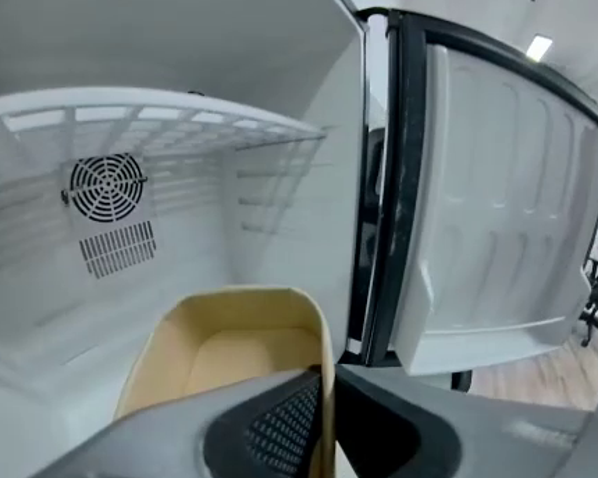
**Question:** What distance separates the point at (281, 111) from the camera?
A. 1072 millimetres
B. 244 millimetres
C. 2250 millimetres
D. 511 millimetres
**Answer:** B

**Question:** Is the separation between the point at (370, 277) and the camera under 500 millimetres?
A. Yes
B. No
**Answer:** A

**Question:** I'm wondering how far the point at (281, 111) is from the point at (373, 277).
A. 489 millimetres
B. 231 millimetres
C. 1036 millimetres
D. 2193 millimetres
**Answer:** B

